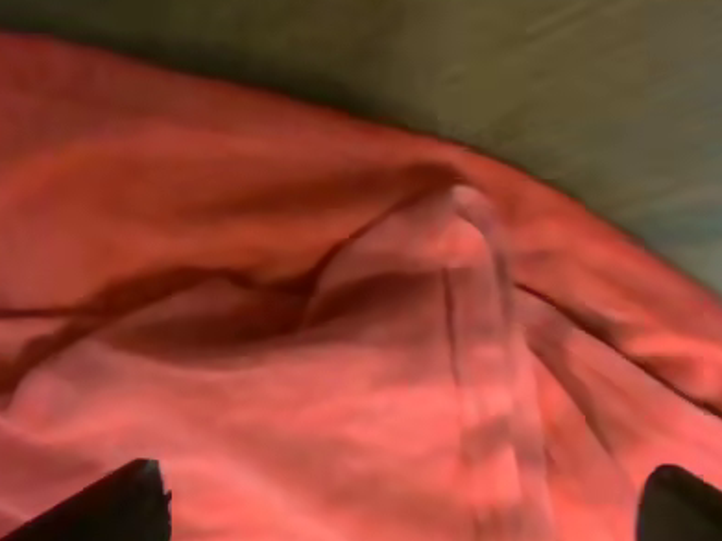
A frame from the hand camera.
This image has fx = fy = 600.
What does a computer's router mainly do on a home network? Directs data between devices and the internet
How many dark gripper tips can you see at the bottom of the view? Two
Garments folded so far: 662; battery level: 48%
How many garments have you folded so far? You have folded 662 garments so far.
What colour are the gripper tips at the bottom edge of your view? Black
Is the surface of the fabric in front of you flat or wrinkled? Wrinkled, with raised folds
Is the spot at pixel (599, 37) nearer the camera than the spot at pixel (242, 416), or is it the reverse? the spot at pixel (599, 37)
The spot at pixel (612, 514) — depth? 198 mm
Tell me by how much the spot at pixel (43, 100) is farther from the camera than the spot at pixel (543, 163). 53 mm
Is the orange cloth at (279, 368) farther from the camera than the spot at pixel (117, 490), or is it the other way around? the orange cloth at (279, 368)
